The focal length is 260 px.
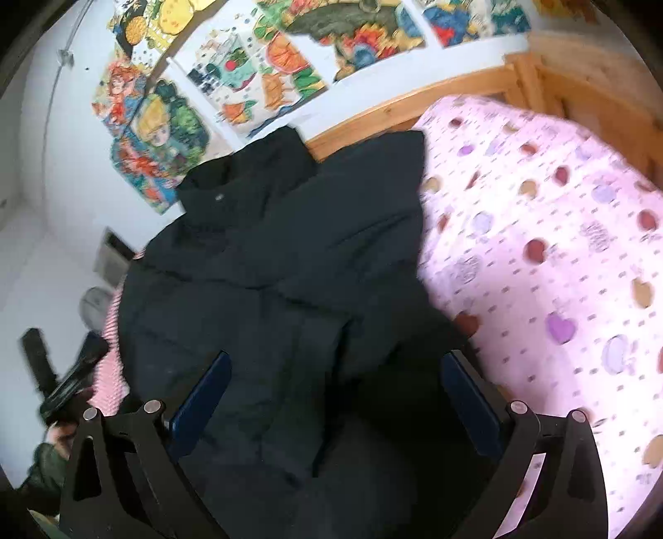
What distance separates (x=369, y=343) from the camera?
15.0 centimetres

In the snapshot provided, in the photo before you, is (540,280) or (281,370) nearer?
(540,280)

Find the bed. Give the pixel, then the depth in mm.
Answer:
[539,249], 117 mm

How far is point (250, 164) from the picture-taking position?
0.337 m

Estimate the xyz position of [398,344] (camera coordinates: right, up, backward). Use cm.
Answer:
(3.7, -3.6, -14.2)

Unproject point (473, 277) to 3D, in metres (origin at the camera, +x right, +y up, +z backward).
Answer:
(0.087, 0.002, -0.144)

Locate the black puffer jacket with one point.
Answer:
(265,265)

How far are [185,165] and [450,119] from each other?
2.511 ft

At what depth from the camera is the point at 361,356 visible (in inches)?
5.84

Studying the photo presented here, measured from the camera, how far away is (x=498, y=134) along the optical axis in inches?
7.09

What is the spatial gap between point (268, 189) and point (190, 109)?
19.56 inches

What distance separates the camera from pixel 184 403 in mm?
68

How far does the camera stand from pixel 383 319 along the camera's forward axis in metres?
0.155

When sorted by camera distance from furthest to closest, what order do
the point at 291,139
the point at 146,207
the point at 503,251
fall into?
the point at 146,207
the point at 291,139
the point at 503,251

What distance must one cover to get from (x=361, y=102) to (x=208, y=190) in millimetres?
393

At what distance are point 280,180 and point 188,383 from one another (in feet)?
0.993

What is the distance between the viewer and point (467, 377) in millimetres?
84

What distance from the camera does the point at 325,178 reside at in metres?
0.245

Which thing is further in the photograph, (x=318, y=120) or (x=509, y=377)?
(x=318, y=120)
